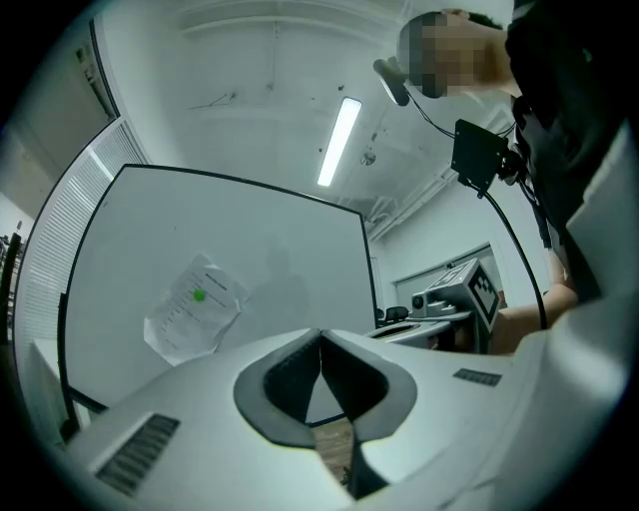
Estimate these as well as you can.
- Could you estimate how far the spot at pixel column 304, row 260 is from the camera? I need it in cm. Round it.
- The depth is 51 cm.
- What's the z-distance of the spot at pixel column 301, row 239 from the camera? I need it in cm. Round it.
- Roughly 53 cm.
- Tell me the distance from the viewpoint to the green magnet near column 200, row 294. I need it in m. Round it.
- That's 0.33 m.
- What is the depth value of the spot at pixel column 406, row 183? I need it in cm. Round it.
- It's 264 cm away.
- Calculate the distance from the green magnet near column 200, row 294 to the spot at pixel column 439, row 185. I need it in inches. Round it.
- That's roughly 115 in.
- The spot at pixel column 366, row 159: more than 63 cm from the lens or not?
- Yes
